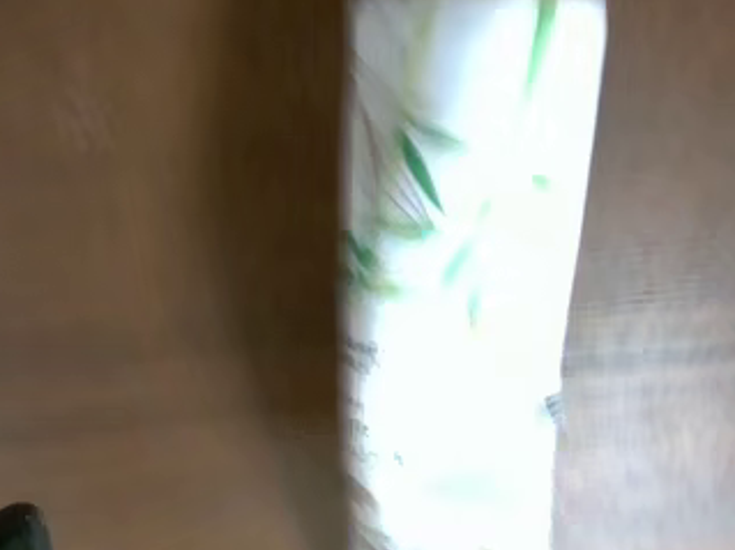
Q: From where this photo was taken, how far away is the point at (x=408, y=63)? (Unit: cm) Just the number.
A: 13.1
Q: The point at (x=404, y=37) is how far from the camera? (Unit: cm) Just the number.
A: 13.0
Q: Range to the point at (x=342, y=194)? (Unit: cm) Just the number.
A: 18.1
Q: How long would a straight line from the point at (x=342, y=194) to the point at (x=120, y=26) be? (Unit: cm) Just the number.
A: 6.0
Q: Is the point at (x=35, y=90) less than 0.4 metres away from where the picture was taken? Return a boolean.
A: true
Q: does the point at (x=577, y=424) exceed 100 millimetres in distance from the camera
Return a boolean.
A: true
